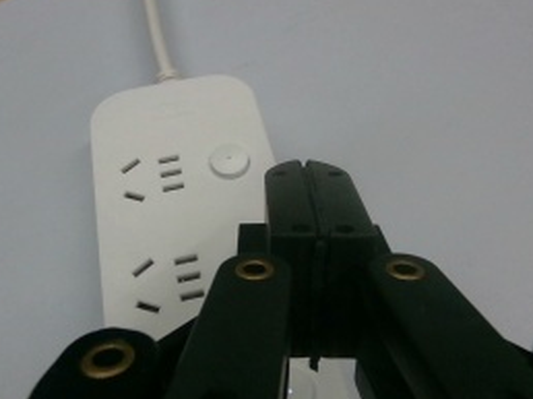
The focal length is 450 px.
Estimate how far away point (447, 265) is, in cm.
18.5
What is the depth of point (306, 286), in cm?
8.6
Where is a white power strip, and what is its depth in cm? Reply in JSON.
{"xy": [182, 154], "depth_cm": 16.9}
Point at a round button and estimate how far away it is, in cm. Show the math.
Location: (228, 160)
Edges: (209, 162), (248, 162)
Apparent span = 248 - 209 = 39 px
Actual span ~ 1.4 cm
Distance from the camera = focal length * actual span / apparent span = 450 * 1.4 / 39 = 16.2 cm
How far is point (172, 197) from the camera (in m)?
0.16
